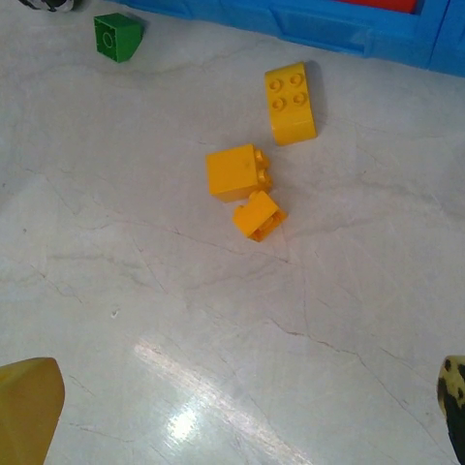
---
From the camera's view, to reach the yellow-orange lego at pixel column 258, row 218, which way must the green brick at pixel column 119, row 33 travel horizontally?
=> Right.
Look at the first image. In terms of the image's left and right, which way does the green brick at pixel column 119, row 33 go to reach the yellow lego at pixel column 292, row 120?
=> Right.
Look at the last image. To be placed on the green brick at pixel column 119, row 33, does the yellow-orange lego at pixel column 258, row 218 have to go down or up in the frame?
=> Up.
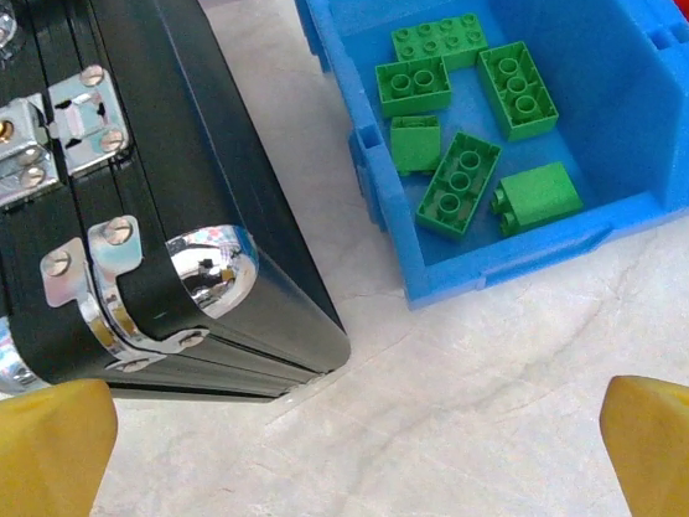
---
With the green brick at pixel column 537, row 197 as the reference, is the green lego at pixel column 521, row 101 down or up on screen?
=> Up.
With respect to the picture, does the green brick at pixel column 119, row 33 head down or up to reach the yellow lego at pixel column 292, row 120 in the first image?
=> Down.
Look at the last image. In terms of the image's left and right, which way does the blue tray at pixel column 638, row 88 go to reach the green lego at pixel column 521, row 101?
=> Left.
